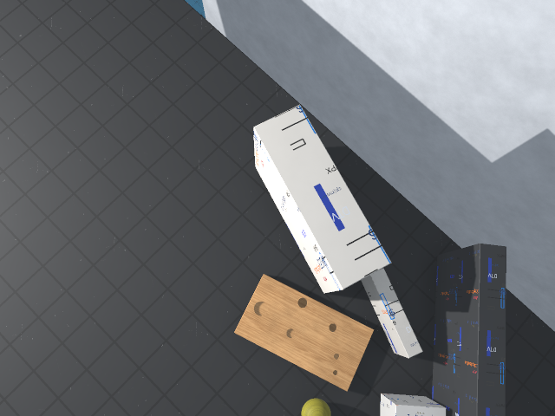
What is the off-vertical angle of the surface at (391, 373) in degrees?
90

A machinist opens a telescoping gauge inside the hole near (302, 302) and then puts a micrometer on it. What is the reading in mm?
15

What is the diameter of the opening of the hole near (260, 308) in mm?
21

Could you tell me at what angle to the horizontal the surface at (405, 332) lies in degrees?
0

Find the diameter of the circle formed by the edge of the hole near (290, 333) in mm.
13

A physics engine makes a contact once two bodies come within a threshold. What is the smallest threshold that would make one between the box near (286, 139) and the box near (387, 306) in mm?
4

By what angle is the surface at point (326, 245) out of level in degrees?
0

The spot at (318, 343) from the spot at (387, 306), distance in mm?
120

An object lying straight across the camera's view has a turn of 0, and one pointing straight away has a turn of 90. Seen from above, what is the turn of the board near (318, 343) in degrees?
27

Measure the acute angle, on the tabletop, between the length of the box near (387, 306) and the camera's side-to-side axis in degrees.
67

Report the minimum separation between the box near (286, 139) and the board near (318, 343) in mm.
16

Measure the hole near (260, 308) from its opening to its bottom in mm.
4

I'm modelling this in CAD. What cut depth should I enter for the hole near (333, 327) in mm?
8

